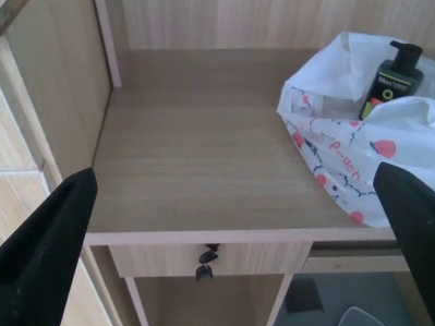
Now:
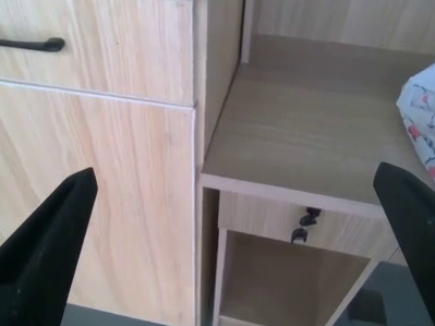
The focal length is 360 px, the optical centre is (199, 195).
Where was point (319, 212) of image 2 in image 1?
[218, 246]
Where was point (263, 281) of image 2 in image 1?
[195, 301]
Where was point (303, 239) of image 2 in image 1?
[209, 273]
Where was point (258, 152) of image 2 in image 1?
[141, 192]
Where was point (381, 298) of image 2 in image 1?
[314, 284]
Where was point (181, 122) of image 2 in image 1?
[31, 187]
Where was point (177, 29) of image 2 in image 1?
out of view
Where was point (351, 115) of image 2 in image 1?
[236, 128]
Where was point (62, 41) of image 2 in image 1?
out of view
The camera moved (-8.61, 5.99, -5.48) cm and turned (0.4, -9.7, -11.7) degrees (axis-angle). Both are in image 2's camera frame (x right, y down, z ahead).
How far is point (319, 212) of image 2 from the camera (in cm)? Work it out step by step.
In image 1: (218, 246)
Lens distortion: small
Corrected for the turn = (218, 246) rotated by (-0.4, 9.7, 11.7) degrees = (268, 259)
Parallax in x = 268 - 319 = -51 px
Pixels from centre = 268 - 199 = 69 px
Depth = (focal length * move right - pixels from centre * move ahead) / parallax = (360 * (-8.61) - 69 * (-5.48)) / (-51) = (-3099.6 - (-378.12)) / (-51) = -2721.48 / (-51) = 53.4 cm
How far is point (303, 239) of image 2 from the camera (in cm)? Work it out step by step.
In image 1: (209, 273)
Lens distortion: small
Corrected for the turn = (209, 273) rotated by (-0.4, 9.7, 11.7) degrees = (254, 284)
Parallax in x = 254 - 303 = -49 px
Pixels from centre = 254 - 199 = 55 px
Depth = (focal length * move right - pixels from centre * move ahead) / parallax = (360 * (-8.61) - 55 * (-5.48)) / (-49) = (-3099.6 - (-301.4)) / (-49) = -2798.2 / (-49) = 57.1 cm
